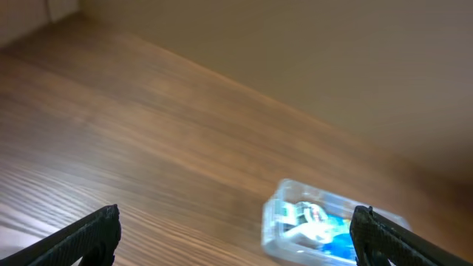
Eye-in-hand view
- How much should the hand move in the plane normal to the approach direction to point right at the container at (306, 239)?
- You'd move 13.4 cm right and 31.2 cm down.
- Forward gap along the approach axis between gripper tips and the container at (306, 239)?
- The container at (306, 239): 25.2 cm.
